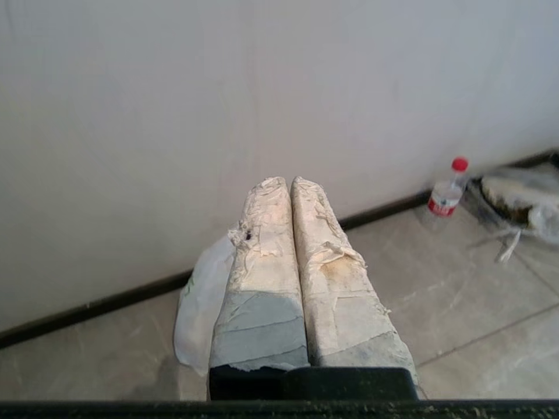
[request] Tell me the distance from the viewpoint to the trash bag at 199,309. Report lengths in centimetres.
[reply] It's 65.3cm away.
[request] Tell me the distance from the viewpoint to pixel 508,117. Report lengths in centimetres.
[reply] It's 97.9cm away.
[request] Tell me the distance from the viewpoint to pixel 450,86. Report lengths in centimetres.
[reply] It's 81.7cm away.
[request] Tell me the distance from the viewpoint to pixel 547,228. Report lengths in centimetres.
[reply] It's 93.9cm away.
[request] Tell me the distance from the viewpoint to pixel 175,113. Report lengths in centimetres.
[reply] It's 59.8cm away.
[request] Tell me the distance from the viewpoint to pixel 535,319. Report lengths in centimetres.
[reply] It's 84.6cm away.
